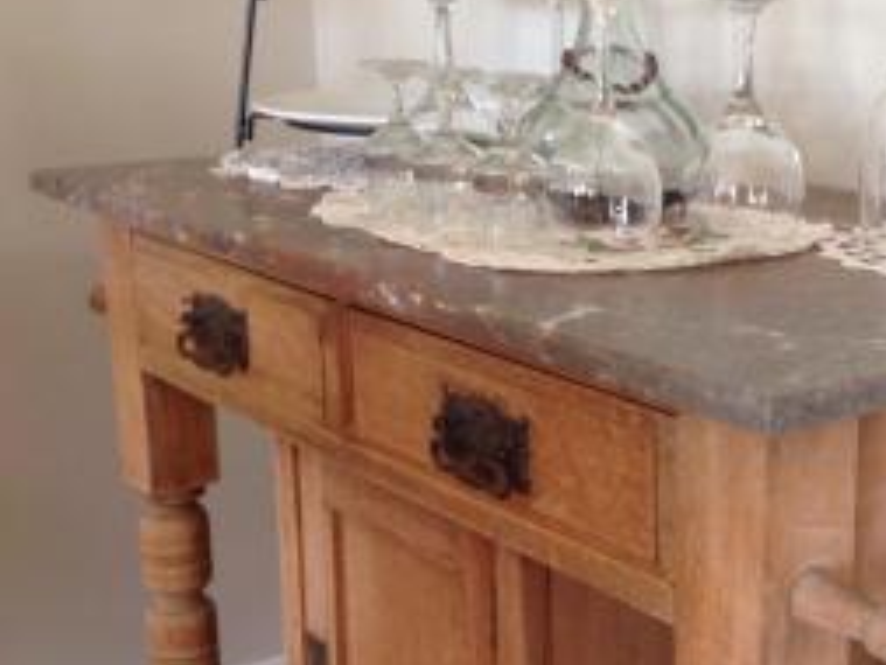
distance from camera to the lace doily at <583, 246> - 1.69 m
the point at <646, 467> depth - 1.50 m
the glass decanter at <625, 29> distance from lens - 1.84 m
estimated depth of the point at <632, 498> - 1.51 m
